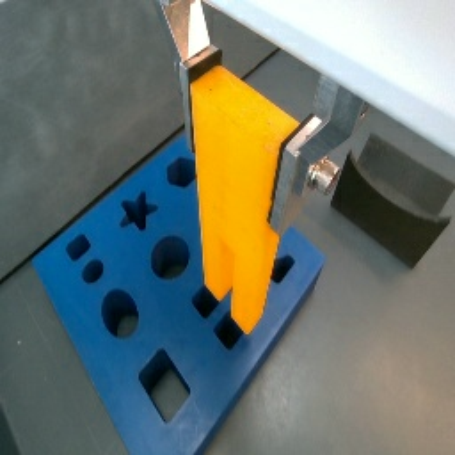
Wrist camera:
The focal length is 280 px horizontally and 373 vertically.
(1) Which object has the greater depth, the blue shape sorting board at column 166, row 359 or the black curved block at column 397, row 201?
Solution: black curved block
